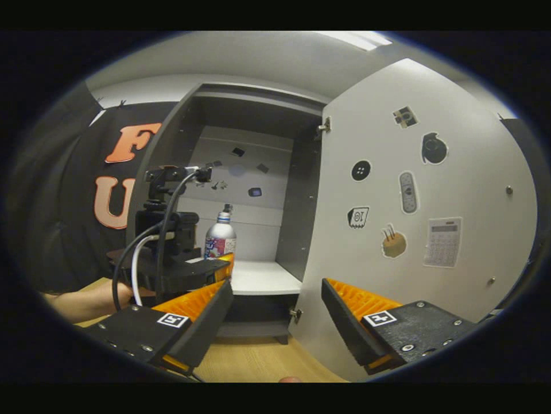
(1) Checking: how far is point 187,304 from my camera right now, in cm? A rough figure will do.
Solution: 9 centimetres
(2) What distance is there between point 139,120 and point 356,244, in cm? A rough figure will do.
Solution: 115 centimetres
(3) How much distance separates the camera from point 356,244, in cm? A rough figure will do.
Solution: 26 centimetres
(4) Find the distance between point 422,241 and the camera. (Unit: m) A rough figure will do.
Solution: 0.15 metres
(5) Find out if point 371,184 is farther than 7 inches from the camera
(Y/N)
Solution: Y
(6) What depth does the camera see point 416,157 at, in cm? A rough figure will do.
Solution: 17 centimetres
